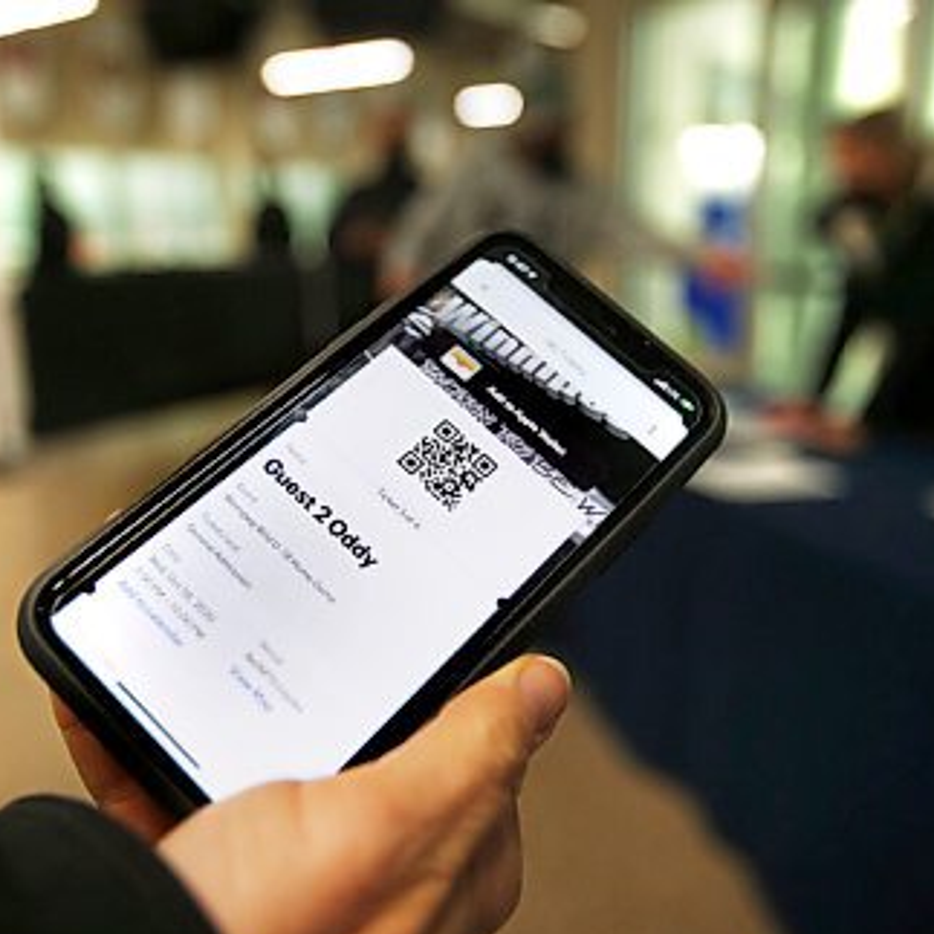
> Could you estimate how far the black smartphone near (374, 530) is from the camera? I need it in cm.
around 25.2 cm
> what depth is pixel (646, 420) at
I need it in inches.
around 10.3 in
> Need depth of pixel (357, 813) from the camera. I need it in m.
around 0.219 m
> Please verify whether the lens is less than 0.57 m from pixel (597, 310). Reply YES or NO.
YES
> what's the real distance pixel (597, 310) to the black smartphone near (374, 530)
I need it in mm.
around 67 mm
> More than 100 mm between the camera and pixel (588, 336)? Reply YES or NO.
YES
